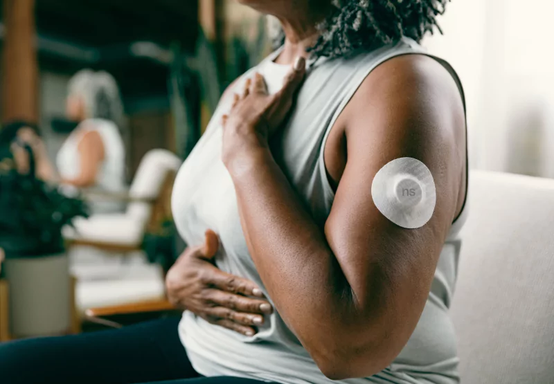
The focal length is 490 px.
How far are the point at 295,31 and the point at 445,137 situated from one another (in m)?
0.38

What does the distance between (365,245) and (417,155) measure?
12cm

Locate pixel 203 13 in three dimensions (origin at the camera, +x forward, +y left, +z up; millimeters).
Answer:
(3816, 572, 1399)

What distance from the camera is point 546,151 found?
1645mm

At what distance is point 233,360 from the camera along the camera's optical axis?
2.37 feet

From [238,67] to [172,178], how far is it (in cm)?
137

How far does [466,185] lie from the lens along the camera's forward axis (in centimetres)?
66

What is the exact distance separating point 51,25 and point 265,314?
330 inches

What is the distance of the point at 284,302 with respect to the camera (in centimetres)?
57

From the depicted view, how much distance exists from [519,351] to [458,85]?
0.42 m

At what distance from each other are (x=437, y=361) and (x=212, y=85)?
1.85 m

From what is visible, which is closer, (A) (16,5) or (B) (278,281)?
(B) (278,281)

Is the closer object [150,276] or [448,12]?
[448,12]

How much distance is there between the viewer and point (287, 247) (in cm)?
57

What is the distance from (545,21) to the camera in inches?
61.5

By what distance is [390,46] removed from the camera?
669mm

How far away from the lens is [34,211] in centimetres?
164

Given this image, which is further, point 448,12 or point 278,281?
point 448,12

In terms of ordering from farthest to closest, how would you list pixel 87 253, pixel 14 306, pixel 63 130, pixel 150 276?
pixel 63 130 → pixel 87 253 → pixel 150 276 → pixel 14 306

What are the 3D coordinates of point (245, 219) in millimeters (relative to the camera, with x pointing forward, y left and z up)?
(631, 41, -36)

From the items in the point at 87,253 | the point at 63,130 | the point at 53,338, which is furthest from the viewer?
the point at 63,130

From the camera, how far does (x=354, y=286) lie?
52 centimetres

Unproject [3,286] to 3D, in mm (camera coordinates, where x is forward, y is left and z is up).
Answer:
(1603, 901, -312)
